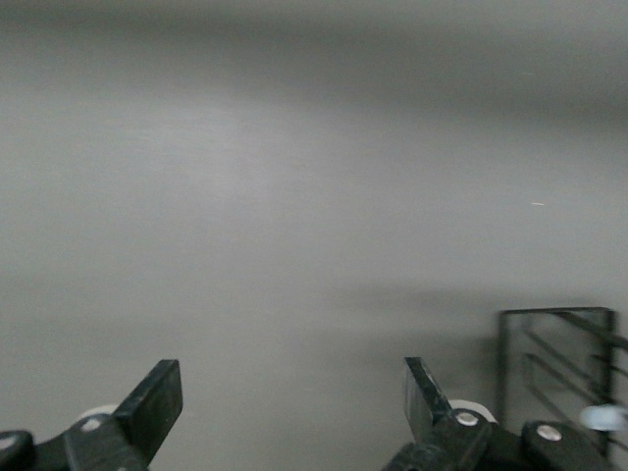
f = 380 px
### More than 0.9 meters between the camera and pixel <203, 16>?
No

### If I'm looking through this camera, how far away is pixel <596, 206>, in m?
0.447 meters

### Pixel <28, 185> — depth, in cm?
46.0 centimeters

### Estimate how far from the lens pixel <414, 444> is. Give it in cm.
8.9 centimeters

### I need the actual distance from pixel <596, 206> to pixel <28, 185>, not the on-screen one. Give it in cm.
68.4 centimeters

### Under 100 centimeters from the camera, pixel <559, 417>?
Yes

